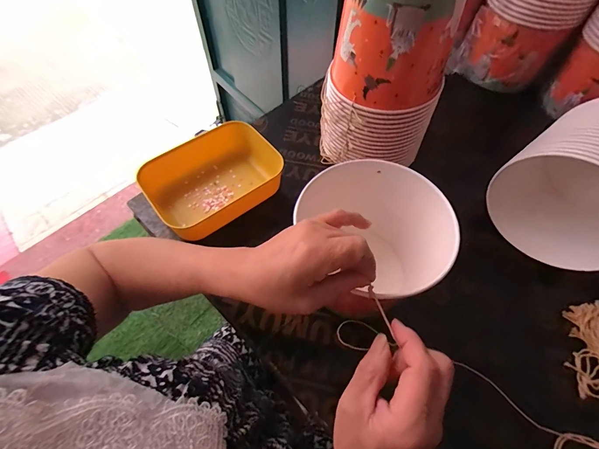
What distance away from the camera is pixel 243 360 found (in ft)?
2.009

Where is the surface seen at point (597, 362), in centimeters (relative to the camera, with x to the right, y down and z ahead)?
(35.5, 16.4, 37.7)

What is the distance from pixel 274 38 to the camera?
884 mm

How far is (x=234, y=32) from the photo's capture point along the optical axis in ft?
3.585

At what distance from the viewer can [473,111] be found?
2.120ft

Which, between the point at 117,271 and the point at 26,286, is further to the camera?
the point at 117,271

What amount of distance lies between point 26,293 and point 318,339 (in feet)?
0.966

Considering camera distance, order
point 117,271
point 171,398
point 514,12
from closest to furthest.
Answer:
point 171,398 → point 117,271 → point 514,12

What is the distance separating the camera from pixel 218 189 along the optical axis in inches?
19.97

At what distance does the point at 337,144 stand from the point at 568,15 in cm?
43.7

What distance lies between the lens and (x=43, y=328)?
249 millimetres

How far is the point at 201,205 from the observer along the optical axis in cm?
49.0

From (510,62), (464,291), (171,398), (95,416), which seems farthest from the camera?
(510,62)

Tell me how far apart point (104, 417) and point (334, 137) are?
429mm

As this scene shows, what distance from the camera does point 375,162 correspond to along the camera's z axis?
37.2 centimetres

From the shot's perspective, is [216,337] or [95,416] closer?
[95,416]

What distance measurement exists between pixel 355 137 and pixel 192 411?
15.25 inches

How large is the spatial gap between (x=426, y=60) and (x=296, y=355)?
0.384m

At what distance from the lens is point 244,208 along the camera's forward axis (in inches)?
18.24

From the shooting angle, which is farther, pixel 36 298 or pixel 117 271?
pixel 117 271

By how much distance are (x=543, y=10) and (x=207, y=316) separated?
1229 millimetres

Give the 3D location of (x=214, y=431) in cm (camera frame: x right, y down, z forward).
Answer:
(-6.9, 16.8, 25.7)

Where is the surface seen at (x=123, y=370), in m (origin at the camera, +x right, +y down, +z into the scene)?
(-0.145, 0.120, 0.260)
